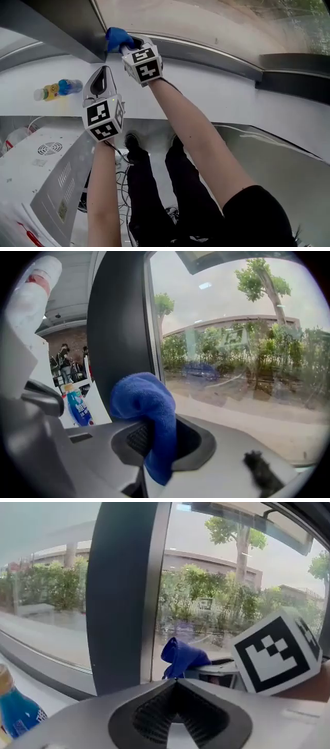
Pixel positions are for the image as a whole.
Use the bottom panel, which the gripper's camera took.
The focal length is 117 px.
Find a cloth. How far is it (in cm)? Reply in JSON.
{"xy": [181, 656], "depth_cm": 17.0}
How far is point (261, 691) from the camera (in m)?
0.08
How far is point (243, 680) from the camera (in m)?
0.10
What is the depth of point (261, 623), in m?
0.10
